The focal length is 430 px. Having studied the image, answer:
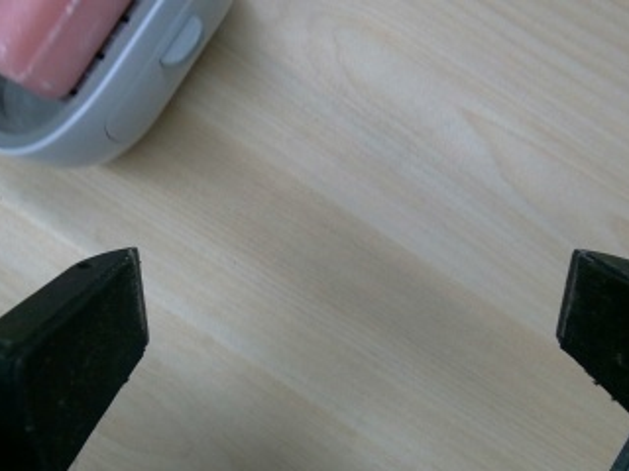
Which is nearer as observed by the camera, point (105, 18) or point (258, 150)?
point (105, 18)

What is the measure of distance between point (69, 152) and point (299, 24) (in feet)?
0.384

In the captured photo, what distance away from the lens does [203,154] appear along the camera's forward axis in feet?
0.648

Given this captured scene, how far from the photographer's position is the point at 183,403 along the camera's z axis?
19.3 cm

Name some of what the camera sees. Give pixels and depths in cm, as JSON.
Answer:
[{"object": "soap bar", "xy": [24, 32], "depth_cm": 13.5}, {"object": "dish", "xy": [109, 118], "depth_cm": 15.2}]

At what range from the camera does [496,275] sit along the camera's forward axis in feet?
0.655

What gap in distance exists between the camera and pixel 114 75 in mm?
147

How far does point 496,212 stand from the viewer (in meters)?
0.201

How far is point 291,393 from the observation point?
19.5 centimetres

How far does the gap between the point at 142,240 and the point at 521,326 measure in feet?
0.593

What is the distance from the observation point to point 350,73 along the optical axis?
7.90 inches

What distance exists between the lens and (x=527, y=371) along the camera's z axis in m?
0.199

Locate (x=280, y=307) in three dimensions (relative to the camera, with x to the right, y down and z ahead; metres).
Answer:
(-0.016, 0.033, 0.196)

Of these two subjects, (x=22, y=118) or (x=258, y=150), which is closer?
(x=22, y=118)

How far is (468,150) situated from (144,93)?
143 mm

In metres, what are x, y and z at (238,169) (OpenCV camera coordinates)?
(-0.035, -0.030, 0.198)

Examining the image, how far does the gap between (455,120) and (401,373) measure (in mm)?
121
